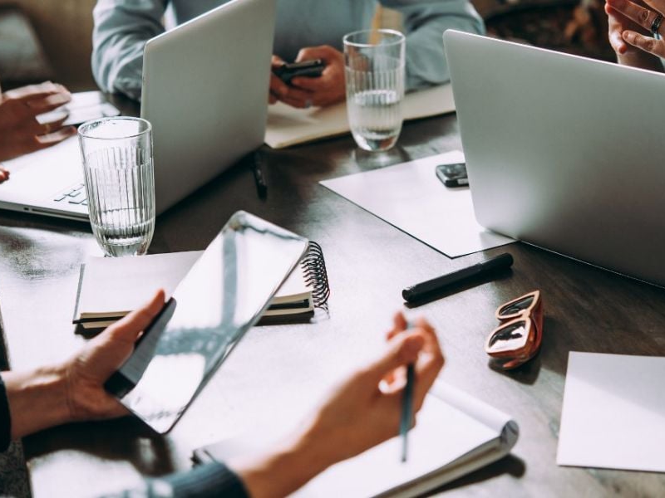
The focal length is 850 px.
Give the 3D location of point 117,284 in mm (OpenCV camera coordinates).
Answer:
(-236, 39, 944)

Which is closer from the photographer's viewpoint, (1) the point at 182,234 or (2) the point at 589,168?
(2) the point at 589,168

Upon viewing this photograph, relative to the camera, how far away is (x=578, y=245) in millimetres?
1000

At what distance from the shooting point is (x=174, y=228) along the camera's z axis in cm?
114

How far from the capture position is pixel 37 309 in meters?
0.95

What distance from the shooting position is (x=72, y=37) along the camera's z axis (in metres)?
2.75

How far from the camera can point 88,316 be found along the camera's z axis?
35.5 inches

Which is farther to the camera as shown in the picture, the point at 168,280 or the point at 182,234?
the point at 182,234

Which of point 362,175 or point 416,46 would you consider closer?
point 362,175

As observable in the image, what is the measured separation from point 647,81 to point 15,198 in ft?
2.73

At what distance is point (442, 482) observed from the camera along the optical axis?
675mm

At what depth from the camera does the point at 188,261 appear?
0.98 m

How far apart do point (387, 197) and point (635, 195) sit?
38 cm

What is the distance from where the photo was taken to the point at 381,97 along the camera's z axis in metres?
1.31

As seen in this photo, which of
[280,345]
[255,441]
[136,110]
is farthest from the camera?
[136,110]

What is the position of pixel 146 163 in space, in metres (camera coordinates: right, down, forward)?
(-0.22, -0.10, 1.01)

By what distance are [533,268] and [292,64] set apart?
27.3 inches

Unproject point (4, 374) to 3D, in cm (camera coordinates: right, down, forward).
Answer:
(-31, 12, 80)

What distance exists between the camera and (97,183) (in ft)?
3.23

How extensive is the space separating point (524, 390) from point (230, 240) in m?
0.33

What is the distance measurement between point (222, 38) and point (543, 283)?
55 cm

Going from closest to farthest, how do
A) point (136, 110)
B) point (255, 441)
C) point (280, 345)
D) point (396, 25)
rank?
point (255, 441) < point (280, 345) < point (136, 110) < point (396, 25)

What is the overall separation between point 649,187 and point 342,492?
0.48 meters
